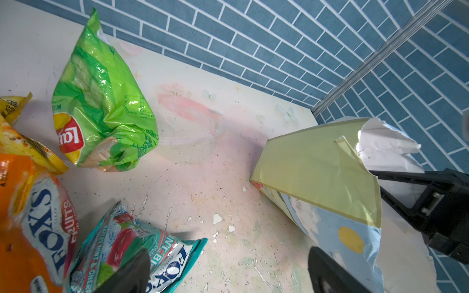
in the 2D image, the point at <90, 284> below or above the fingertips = Below
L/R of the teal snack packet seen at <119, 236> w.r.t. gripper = Left
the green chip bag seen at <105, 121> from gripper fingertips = 21.5 centimetres
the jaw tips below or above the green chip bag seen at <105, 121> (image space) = Below
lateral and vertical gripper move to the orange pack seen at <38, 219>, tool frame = Left by 17.3 centimetres, then down by 2.5 centimetres
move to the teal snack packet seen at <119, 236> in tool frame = Left by 13.2 centimetres, then down by 8.1 centimetres, then forward by 7.4 centimetres
